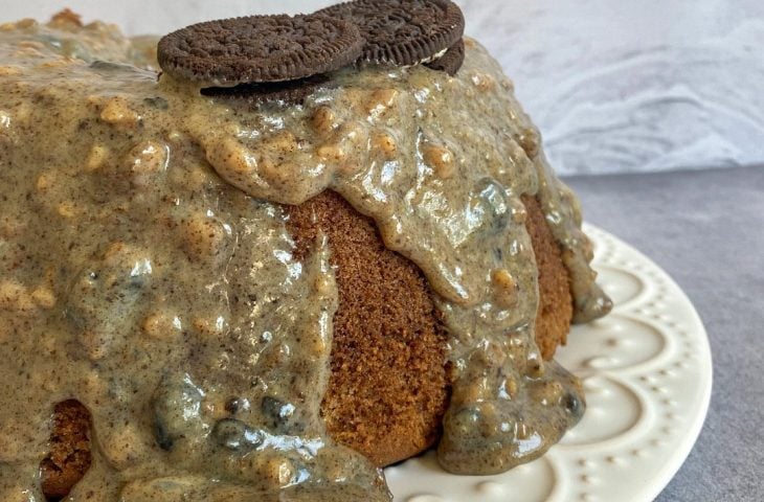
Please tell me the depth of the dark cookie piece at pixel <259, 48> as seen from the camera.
312 mm.
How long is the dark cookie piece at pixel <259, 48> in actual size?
45 mm.
